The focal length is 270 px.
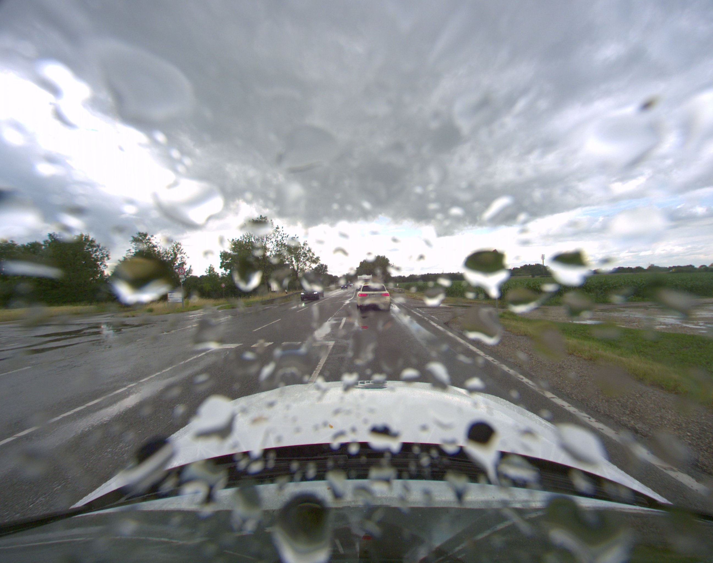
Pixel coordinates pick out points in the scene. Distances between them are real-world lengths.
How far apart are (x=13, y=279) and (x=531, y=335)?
6104 centimetres

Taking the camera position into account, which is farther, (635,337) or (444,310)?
(444,310)

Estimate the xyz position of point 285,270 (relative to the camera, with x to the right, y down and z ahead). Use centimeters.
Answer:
(-1236, -153, 4340)

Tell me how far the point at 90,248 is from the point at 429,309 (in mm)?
54008

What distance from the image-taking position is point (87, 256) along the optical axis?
42.0 metres

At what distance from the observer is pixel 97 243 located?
4218cm

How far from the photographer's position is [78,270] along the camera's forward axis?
48.7 metres

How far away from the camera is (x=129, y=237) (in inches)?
1509

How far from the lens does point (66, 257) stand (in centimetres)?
4033

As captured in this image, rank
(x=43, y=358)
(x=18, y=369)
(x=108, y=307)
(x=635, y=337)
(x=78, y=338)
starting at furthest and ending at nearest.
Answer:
(x=108, y=307) → (x=78, y=338) → (x=635, y=337) → (x=43, y=358) → (x=18, y=369)

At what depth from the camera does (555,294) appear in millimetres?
21113

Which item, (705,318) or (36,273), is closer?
(705,318)

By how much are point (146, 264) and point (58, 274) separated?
1299 centimetres

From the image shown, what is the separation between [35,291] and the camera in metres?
40.3

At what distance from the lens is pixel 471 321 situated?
399 inches

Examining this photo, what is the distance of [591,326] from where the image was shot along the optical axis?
9.83 metres

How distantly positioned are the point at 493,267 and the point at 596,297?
15.1m

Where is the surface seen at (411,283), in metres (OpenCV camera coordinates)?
(11.94, 0.71, 63.77)

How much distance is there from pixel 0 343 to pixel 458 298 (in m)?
28.1

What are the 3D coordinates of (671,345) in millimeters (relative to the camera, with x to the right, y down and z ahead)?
(8315, 1747, 7146)

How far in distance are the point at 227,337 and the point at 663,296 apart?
31058mm

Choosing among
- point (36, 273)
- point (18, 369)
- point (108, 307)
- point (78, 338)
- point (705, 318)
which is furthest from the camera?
point (36, 273)

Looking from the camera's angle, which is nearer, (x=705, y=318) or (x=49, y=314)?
(x=705, y=318)
